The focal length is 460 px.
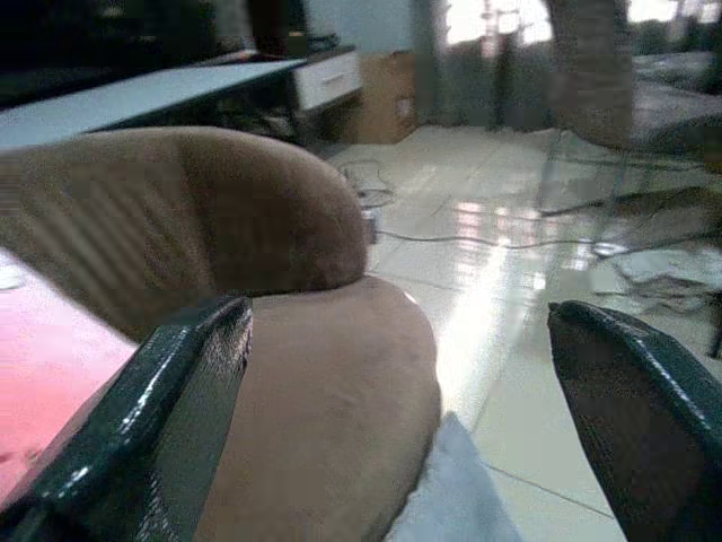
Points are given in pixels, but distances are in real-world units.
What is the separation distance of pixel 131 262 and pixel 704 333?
129.9cm

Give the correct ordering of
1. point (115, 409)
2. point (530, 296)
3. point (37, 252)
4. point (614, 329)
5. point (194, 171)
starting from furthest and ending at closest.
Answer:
point (530, 296), point (194, 171), point (37, 252), point (614, 329), point (115, 409)

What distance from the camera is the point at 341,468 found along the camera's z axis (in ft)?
1.759

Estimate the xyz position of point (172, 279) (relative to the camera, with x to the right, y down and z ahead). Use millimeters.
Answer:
(-347, 13, 810)

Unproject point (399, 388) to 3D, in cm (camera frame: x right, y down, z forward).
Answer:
(4.6, 16.2, 63.3)

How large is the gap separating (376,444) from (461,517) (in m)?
0.126

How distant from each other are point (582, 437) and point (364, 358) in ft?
1.958

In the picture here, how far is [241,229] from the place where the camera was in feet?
2.791

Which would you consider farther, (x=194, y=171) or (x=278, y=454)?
(x=194, y=171)

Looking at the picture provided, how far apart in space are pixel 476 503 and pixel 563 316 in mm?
520

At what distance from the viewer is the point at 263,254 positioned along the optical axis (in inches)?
34.10

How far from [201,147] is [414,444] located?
64.3 cm

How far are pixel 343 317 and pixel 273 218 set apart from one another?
232 millimetres

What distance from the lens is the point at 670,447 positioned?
0.215 ft

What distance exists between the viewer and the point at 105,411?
0.198ft

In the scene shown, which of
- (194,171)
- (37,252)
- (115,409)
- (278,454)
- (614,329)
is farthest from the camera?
(194,171)

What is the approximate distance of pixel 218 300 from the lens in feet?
0.310

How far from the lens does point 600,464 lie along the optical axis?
85mm

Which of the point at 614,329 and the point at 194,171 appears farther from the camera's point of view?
the point at 194,171

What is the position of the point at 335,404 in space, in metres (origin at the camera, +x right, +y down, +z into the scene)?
(-0.041, 0.176, 0.605)

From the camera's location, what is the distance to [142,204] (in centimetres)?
78.8

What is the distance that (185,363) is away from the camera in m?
0.071

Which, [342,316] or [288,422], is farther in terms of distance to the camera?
[342,316]
